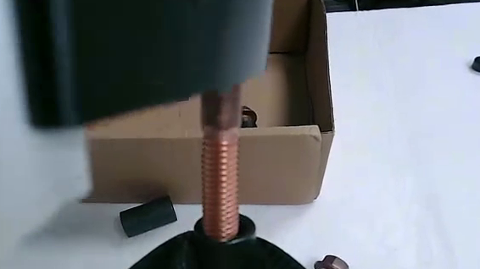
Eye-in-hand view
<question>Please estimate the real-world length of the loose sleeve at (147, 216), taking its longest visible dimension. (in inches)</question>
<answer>Approx. 1.3 in</answer>
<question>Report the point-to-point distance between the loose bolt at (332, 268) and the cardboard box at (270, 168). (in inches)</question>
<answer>Approx. 2.6 in</answer>
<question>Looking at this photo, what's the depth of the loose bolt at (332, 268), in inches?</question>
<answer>Approx. 8.1 in</answer>
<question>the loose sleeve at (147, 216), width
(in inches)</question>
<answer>Approx. 0.7 in</answer>
